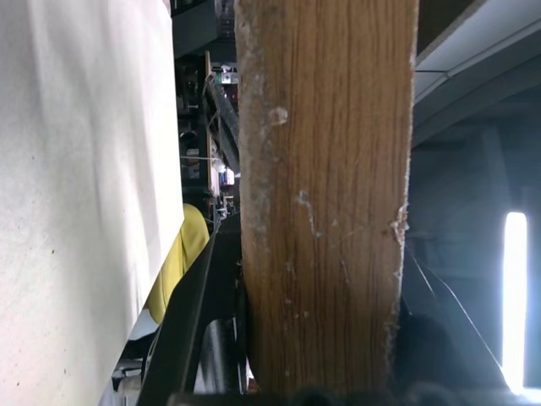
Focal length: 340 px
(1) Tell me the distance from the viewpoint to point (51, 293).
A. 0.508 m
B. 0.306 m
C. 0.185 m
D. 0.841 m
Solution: C
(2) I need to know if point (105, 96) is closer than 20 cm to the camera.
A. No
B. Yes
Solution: A
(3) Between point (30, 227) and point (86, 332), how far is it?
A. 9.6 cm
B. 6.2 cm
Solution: A
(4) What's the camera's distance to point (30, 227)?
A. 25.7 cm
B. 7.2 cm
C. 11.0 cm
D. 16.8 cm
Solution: D
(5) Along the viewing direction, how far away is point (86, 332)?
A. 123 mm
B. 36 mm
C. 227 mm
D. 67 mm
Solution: C
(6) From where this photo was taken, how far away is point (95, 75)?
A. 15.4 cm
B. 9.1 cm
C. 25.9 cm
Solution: C
